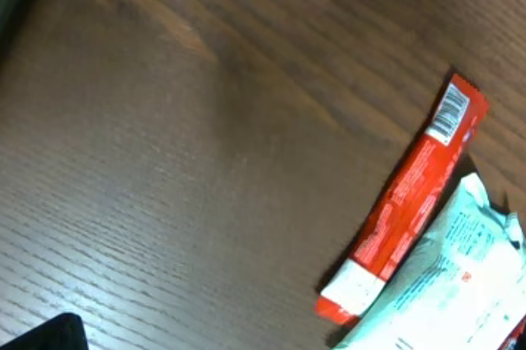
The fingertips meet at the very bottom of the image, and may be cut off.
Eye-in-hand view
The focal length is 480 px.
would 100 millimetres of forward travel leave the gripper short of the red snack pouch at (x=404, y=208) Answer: yes
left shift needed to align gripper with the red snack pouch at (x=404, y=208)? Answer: no
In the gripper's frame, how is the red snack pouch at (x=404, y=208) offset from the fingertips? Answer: 60 millimetres right, then 64 millimetres down, then 162 millimetres forward
